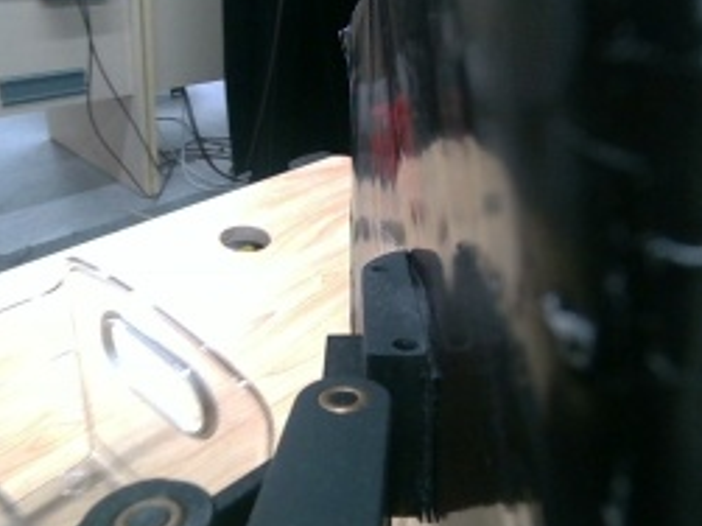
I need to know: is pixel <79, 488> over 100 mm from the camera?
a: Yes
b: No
a
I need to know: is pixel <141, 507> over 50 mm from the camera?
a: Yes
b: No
a
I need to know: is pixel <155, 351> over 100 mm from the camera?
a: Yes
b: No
a
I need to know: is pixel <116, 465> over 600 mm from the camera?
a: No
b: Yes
a
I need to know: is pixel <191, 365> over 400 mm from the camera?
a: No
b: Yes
a
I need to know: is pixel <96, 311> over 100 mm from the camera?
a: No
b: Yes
b
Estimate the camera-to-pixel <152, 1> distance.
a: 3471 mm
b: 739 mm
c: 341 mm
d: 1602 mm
d
